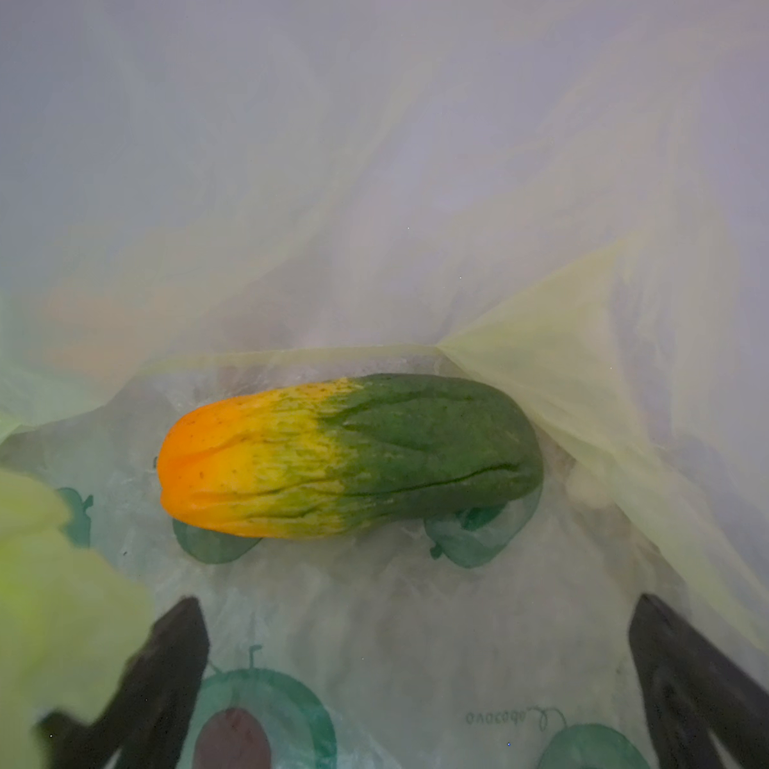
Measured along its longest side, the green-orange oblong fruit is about 5.0 inches.
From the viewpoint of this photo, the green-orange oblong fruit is 5.4 inches away.
